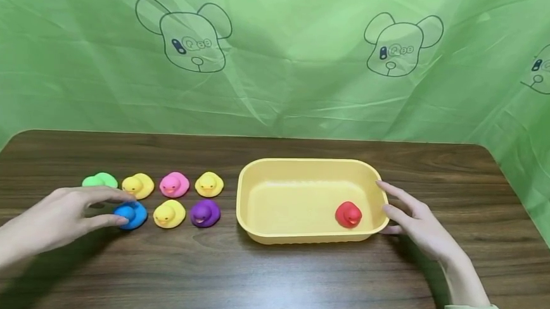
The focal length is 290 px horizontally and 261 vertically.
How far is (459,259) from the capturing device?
36.0 centimetres

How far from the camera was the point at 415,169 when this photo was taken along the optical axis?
0.590m

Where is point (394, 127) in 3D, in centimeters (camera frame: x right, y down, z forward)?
(25.6, -6.7, 61.4)

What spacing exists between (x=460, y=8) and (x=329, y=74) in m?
0.212

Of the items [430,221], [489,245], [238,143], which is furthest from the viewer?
[238,143]

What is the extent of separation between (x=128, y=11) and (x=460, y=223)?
63.8cm

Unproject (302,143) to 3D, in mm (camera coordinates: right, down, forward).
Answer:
(61, -27, 653)

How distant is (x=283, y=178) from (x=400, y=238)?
0.239 metres

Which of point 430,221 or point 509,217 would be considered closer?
point 430,221

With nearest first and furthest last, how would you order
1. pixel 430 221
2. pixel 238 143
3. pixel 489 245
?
pixel 430 221, pixel 489 245, pixel 238 143

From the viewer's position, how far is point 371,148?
64.9 cm

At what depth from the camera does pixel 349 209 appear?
1.578 ft

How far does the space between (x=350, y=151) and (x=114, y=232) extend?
463 millimetres

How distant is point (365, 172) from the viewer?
0.516m

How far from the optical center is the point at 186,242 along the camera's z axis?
481mm

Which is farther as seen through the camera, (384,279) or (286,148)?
(286,148)

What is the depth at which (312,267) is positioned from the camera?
44.8 centimetres

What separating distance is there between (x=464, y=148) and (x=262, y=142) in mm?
482

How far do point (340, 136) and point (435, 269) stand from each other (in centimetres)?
35.1

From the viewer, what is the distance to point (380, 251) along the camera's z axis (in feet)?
1.532

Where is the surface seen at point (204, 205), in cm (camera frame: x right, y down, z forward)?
(-11.3, 9.3, 49.3)

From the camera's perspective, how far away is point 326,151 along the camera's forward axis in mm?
631

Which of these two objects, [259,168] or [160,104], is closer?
[259,168]
